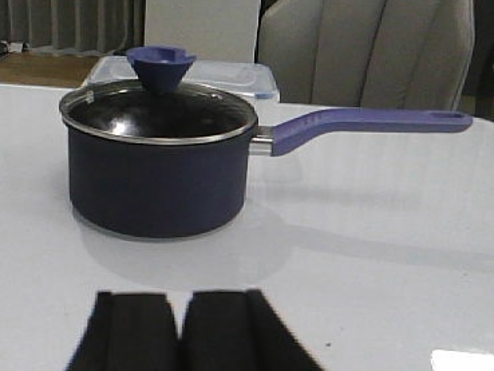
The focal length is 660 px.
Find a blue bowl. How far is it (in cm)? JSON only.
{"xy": [161, 67], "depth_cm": 54.9}
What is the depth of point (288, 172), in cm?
69.7
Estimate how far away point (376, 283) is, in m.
0.504
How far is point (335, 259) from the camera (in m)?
0.535
